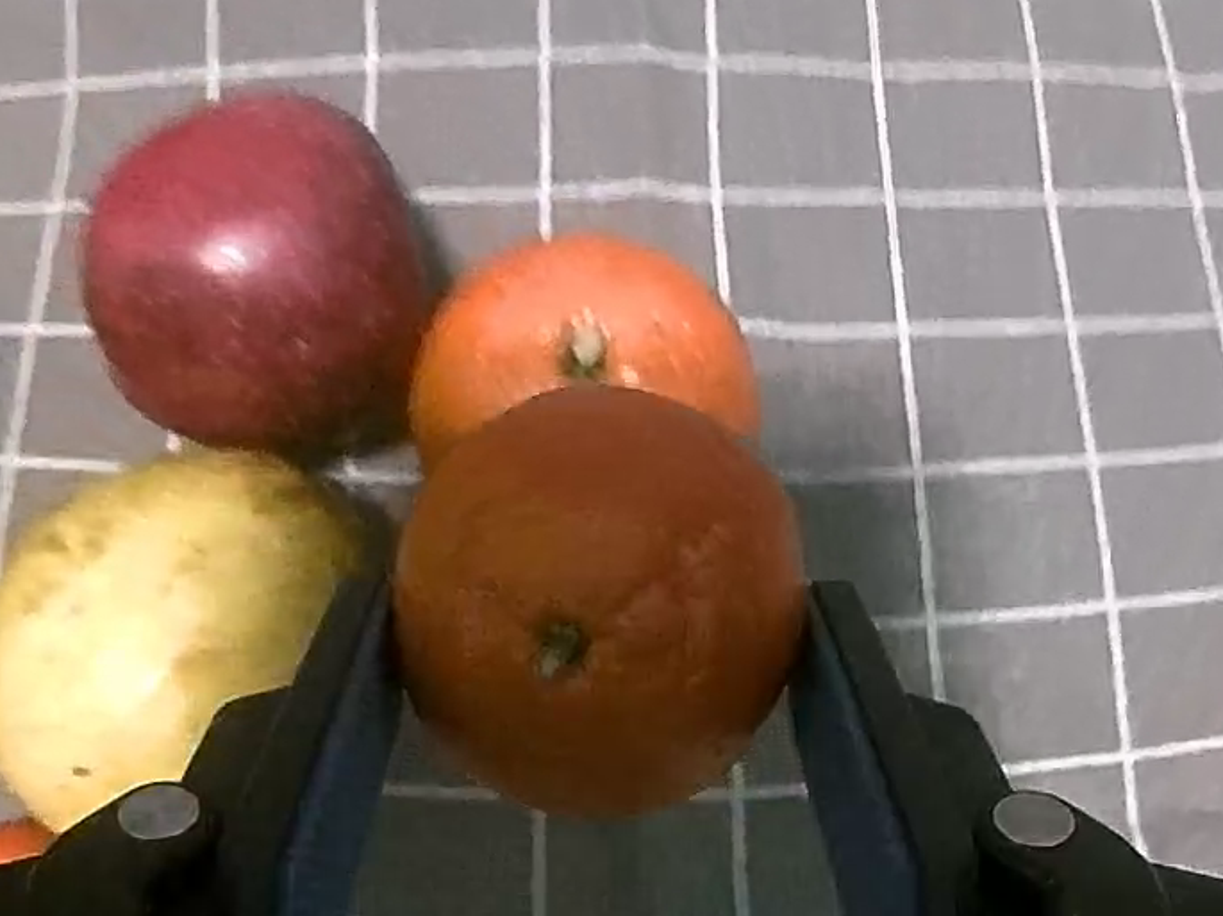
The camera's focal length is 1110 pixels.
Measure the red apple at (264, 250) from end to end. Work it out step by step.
Real span ≈ 6.4 cm
Edge pixels: (207, 445), (310, 97)
Span in the image = √((310 − 207)² + (445 − 97)²) = 363 px
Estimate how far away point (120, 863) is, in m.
0.066
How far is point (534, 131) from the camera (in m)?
0.248
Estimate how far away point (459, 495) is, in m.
0.106
